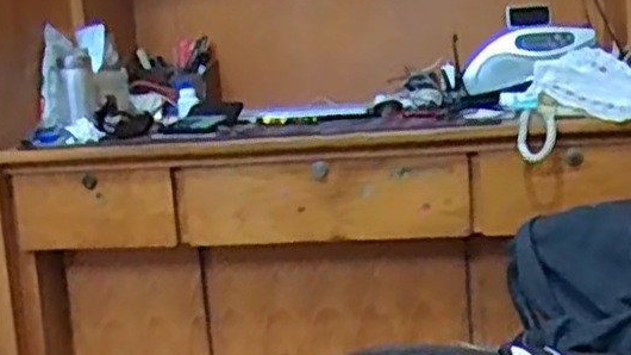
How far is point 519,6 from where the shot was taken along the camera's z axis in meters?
1.91

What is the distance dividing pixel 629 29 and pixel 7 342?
1.45m

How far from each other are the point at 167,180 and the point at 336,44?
0.78m

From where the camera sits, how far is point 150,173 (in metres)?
1.57

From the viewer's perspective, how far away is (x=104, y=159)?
5.214 ft

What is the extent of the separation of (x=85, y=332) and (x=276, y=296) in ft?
1.39

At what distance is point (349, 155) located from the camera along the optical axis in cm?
151.3

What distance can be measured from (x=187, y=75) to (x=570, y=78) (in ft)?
3.64

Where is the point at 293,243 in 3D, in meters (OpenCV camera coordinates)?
(-0.042, 0.126, 1.602)

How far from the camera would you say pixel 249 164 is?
1524 millimetres

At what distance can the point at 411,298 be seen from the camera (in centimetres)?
161.1

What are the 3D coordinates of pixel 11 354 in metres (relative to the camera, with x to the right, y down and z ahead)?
(-0.628, 0.365, 1.744)

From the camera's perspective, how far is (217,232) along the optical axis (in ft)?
5.29

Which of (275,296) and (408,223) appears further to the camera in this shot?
(275,296)

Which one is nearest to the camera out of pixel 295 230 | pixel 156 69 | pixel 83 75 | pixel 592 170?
pixel 592 170

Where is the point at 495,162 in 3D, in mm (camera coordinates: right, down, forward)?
(314, -26, 1452)

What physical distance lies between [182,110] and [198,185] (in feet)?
1.45

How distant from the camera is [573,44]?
1.68m

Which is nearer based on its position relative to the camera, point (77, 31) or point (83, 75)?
point (83, 75)

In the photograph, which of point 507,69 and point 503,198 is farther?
point 507,69

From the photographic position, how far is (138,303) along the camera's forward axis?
1.76 m

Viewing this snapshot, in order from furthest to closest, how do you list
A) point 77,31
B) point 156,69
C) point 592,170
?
point 156,69 → point 77,31 → point 592,170

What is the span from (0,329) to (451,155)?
0.97 m
